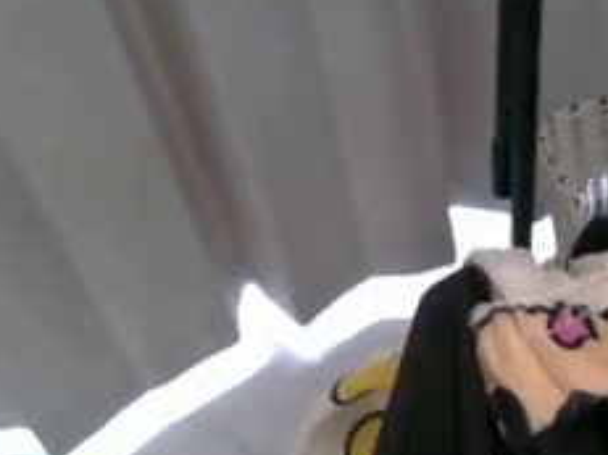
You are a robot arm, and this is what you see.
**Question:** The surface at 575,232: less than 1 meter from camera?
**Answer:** yes

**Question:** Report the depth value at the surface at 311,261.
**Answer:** about 1.40 meters

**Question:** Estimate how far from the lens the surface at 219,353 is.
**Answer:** about 1.33 meters

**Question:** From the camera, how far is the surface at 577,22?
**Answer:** about 1.42 meters

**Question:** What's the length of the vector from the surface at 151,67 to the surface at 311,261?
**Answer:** about 0.43 meters

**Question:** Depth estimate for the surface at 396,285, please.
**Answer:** about 1.37 meters

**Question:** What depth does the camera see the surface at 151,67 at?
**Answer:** about 1.11 meters

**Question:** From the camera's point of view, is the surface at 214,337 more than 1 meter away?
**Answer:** yes

